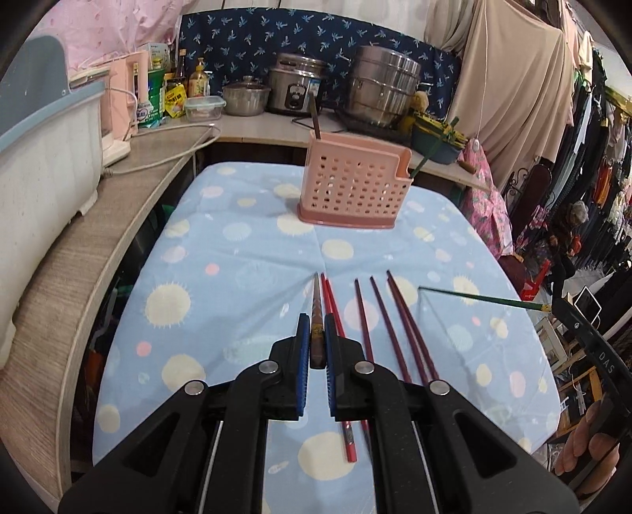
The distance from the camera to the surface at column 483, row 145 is 108.2 cm.
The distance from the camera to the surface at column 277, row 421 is 18.9 cm.
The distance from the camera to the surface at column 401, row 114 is 80.0 cm.
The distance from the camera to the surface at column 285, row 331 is 26.3 cm.
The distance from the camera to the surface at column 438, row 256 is 41.5 cm.
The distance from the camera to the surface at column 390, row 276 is 35.1 cm.
